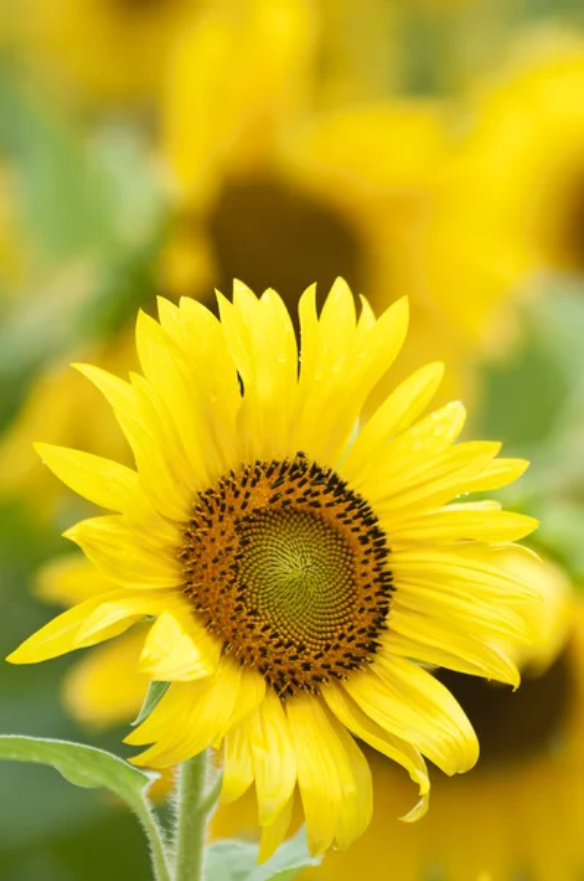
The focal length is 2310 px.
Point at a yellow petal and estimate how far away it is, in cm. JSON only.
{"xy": [85, 626], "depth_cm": 58.6}
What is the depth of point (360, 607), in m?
0.66
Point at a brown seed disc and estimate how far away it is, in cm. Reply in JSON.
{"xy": [289, 571], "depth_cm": 65.6}
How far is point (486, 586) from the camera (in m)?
0.64
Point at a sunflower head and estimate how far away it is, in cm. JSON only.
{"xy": [297, 554], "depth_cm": 66.4}
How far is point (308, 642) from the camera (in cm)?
64.1
